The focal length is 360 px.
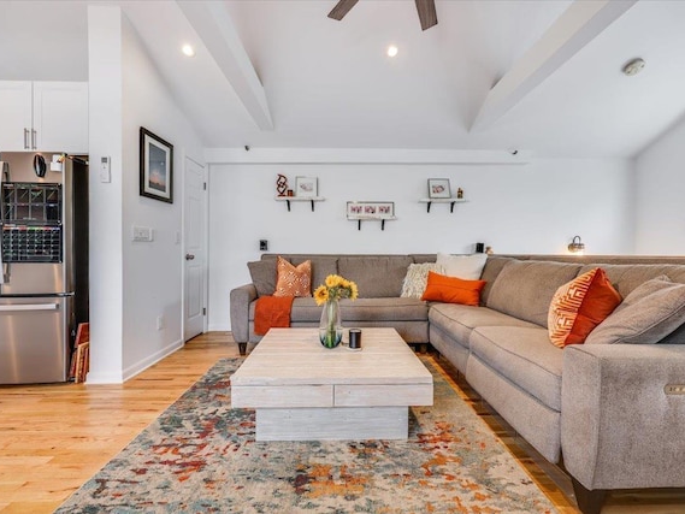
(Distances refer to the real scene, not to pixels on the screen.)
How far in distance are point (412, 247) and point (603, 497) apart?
10.9 ft

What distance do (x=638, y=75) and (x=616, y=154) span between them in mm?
1367

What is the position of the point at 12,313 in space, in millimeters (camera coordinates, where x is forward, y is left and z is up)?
(2548, 2306, -396)

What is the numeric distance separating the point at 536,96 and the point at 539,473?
3.37m

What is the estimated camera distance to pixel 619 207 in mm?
4413

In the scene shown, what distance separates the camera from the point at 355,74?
343cm

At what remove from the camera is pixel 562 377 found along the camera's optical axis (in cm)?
137

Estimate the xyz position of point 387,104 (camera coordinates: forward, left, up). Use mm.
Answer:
(3721, -470, 1600)

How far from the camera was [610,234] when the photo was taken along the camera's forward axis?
4.42 metres

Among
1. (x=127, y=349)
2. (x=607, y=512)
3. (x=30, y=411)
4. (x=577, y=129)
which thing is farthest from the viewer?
(x=577, y=129)

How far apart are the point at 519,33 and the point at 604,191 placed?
2500 mm

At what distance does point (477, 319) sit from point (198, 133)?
3.56m

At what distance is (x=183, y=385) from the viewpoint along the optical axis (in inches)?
102

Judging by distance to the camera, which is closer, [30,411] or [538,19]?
[30,411]

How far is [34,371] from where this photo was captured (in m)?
2.58

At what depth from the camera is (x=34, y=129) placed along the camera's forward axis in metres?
3.07

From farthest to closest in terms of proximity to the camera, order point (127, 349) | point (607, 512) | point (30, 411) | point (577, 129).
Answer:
point (577, 129), point (127, 349), point (30, 411), point (607, 512)

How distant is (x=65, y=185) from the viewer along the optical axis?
2.58 m

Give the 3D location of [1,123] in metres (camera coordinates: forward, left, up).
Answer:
(3.08, 2.87, 1.13)

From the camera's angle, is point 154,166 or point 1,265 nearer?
point 1,265

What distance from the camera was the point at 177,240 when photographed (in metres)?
3.66

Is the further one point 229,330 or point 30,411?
point 229,330

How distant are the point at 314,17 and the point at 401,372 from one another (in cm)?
288
